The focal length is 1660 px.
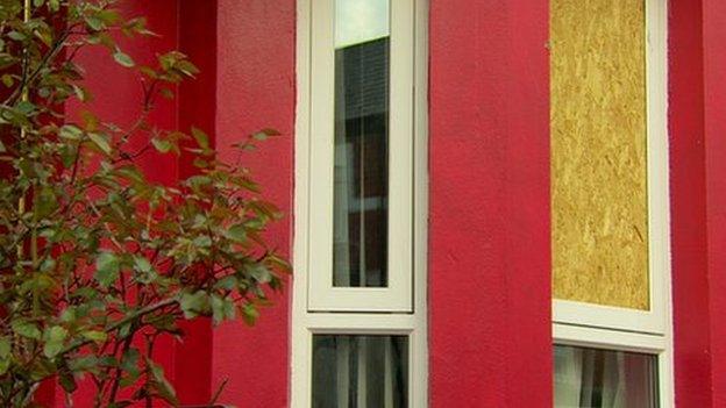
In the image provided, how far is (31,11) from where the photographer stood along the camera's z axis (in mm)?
5559

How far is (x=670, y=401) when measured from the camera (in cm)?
738

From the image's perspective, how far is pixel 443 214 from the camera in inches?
253

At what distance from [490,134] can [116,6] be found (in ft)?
5.01

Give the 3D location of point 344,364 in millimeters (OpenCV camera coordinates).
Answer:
(-70, 623, 6457)

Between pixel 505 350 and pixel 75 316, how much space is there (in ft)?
8.73

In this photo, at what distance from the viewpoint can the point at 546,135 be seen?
22.0 feet

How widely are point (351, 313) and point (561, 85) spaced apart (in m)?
1.47

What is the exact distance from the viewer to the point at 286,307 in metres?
6.25

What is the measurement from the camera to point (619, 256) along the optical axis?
23.9 feet

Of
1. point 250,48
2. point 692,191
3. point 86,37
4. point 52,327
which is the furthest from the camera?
point 692,191

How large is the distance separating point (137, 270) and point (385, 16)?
2.72 m

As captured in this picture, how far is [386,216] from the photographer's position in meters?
6.53

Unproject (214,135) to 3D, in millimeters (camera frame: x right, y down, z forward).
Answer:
(-551, -255, 6172)

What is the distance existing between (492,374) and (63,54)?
201 cm

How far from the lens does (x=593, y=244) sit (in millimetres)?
7172

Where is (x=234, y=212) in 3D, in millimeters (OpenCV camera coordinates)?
(-338, 21, 4367)

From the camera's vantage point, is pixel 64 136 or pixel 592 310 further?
pixel 592 310

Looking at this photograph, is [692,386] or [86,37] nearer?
[86,37]

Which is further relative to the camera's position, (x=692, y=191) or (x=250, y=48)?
(x=692, y=191)

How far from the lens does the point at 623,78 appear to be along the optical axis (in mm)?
7469

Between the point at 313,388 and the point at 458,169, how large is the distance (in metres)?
1.02

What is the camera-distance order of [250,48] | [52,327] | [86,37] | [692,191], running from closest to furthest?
[52,327] → [86,37] → [250,48] → [692,191]
